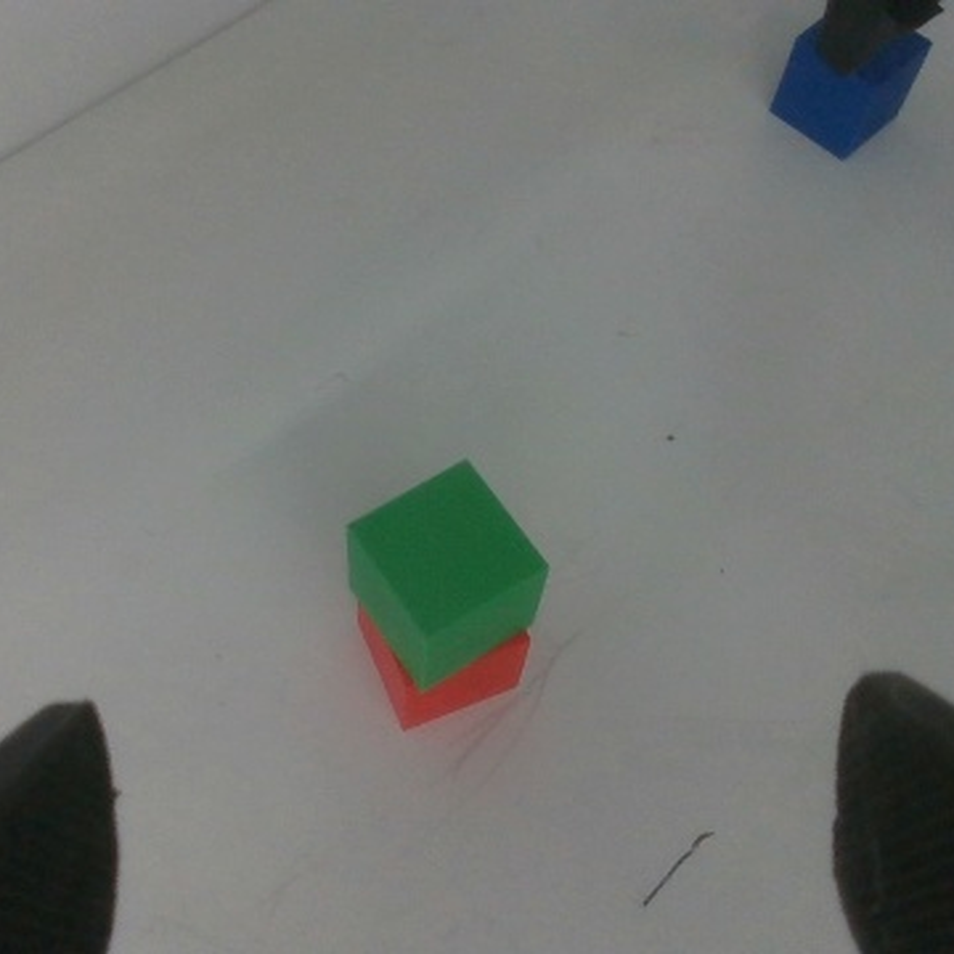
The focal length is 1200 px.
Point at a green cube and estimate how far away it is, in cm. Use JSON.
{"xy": [449, 565], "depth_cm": 40.7}
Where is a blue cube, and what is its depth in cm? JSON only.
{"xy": [836, 107], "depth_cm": 63.5}
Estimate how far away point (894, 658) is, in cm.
50.6
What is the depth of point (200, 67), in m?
0.687
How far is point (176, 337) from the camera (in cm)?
59.2
